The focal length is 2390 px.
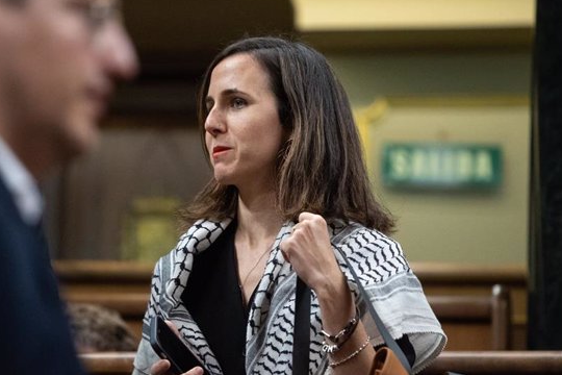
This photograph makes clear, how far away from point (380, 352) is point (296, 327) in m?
0.63

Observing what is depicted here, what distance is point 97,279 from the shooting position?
11.5m

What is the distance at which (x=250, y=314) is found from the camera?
16.0ft

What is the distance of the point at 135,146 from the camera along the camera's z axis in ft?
65.7

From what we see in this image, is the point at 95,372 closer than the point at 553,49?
Yes

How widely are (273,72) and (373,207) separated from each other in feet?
1.35

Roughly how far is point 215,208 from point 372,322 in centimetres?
81

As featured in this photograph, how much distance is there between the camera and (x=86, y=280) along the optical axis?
451 inches

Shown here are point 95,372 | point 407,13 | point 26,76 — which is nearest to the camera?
point 26,76

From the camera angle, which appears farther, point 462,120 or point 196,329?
point 462,120

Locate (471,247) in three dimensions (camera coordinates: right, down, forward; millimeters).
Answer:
(1304, 409, 16362)

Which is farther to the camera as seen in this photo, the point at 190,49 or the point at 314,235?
the point at 190,49

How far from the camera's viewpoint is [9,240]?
1646mm

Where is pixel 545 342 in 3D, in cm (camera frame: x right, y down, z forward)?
(81, 47, 732)

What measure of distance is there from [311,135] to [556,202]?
232cm

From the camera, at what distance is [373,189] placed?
17.5 feet

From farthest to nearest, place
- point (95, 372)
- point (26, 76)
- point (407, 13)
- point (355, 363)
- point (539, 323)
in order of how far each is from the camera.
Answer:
point (407, 13) > point (539, 323) > point (95, 372) > point (355, 363) > point (26, 76)

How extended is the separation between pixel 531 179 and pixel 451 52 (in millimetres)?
8979

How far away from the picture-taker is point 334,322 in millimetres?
4502

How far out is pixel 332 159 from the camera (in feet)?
16.8

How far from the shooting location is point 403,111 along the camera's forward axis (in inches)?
655

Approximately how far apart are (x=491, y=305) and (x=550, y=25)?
123cm

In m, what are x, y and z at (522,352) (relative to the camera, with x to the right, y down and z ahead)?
(0.56, 0.38, 5.56)
